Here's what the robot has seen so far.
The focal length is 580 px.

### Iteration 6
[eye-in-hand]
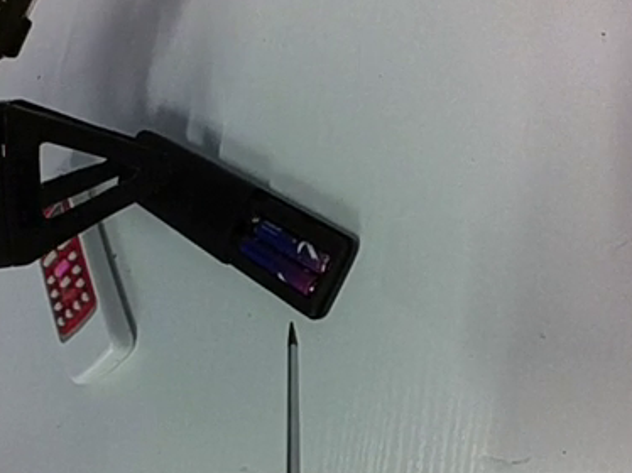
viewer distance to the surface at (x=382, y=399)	0.224 meters.
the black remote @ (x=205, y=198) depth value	0.274 meters.
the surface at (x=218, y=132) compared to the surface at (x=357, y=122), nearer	The surface at (x=357, y=122).

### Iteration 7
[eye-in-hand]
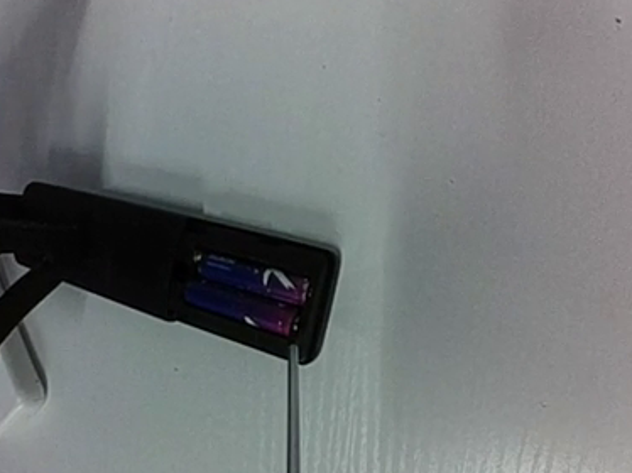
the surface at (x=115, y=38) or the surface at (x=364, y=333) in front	The surface at (x=364, y=333).

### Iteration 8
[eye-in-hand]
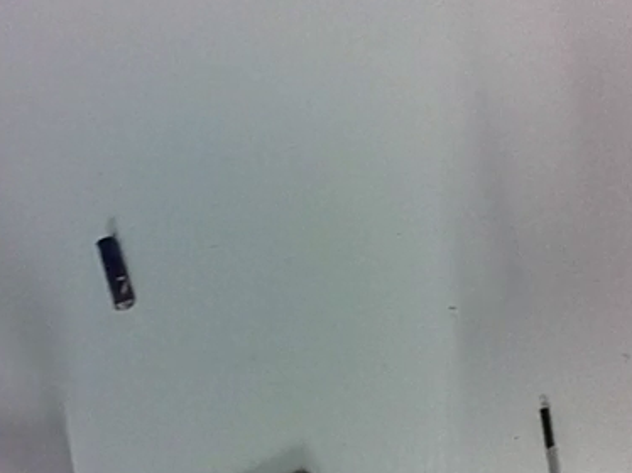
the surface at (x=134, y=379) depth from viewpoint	0.301 meters.

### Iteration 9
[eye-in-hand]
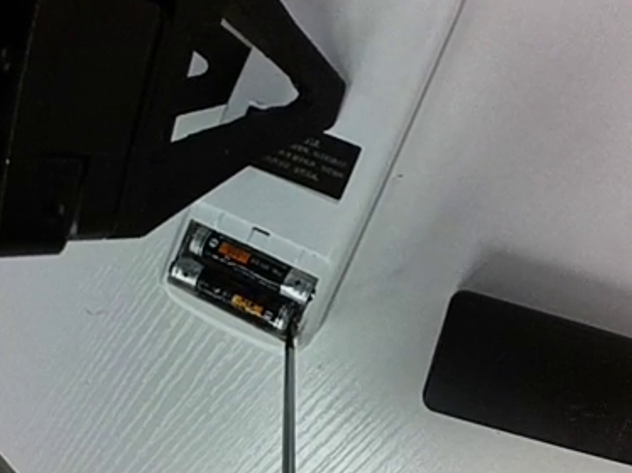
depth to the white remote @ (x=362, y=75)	0.174 meters.
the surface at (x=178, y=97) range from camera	0.107 meters.
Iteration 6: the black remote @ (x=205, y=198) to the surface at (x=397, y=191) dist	0.094 meters.
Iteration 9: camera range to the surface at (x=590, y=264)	0.170 meters.
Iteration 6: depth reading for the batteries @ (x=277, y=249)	0.249 meters.
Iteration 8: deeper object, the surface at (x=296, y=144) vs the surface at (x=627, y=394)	The surface at (x=296, y=144).
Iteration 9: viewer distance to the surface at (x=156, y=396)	0.197 meters.
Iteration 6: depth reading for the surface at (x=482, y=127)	0.219 meters.
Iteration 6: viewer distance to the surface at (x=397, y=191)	0.235 meters.
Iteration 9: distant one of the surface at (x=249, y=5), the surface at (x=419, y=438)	The surface at (x=419, y=438).
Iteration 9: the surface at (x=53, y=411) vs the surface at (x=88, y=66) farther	The surface at (x=53, y=411).
